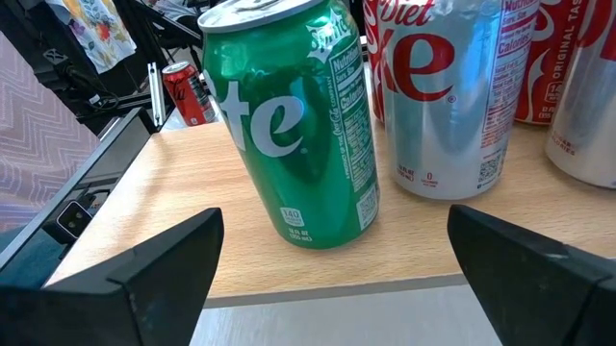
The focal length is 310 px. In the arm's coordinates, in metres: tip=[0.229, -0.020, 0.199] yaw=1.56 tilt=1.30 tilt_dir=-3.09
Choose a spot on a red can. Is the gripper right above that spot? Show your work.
Red can: pixel (549, 54)
Going straight down, the gripper lands at: (355, 311)
Error right in the picture ≈ 0.130 m
Error up in the picture ≈ 0.105 m
Picture right, in the arm's axes = (cos(yaw), sin(yaw)) = (cos(1.56), sin(1.56)) = (0.011, 1.000)
Picture up, in the arm's axes = (-sin(yaw), cos(yaw)) = (-1.000, 0.011)
Move = error right × picture right + error up × picture up = 0.130 × (0.011, 1.000) + 0.105 × (-1.000, 0.011) = (-0.104, 0.131) m
Target = tip + move = (0.229, -0.020) + (-0.104, 0.131) = (0.125, 0.111) m
Length of the move = √((-0.104)² + 0.131²) = 0.167 m
Lined up (within 0.02 m)? 0.167 ≥ 0.02, so no
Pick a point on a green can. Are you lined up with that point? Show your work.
Green can: pixel (283, 62)
Going straight down, the gripper lands at: (355, 311)
Error right in the picture ≈ -0.009 m
Error up in the picture ≈ 0.032 m
Picture right, in the arm's axes = (cos(yaw), sin(yaw)) = (cos(1.56), sin(1.56)) = (0.011, 1.000)
Picture up, in the arm's axes = (-sin(yaw), cos(yaw)) = (-1.000, 0.011)
Move = error right × picture right + error up × picture up = -0.009 × (0.011, 1.000) + 0.032 × (-1.000, 0.011) = (-0.032, -0.009) m
Target = tip + move = (0.229, -0.020) + (-0.032, -0.009) = (0.197, -0.029) m
Length of the move = √((-0.032)² + (-0.009)²) = 0.033 m
Lined up (within 0.02 m)? 0.033 ≥ 0.02, so no
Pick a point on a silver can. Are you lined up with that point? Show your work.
Silver can: pixel (454, 42)
Going straight down, the gripper lands at: (355, 311)
Error right in the picture ≈ 0.056 m
Error up in the picture ≈ 0.054 m
Picture right, in the arm's axes = (cos(yaw), sin(yaw)) = (cos(1.56), sin(1.56)) = (0.011, 1.000)
Picture up, in the arm's axes = (-sin(yaw), cos(yaw)) = (-1.000, 0.011)
Move = error right × picture right + error up × picture up = 0.056 × (0.011, 1.000) + 0.054 × (-1.000, 0.011) = (-0.053, 0.057) m
Target = tip + move = (0.229, -0.020) + (-0.053, 0.057) = (0.176, 0.037) m
Length of the move = √((-0.053)² + 0.057²) = 0.078 m
Lined up (within 0.02 m)? 0.078 ≥ 0.02, so no
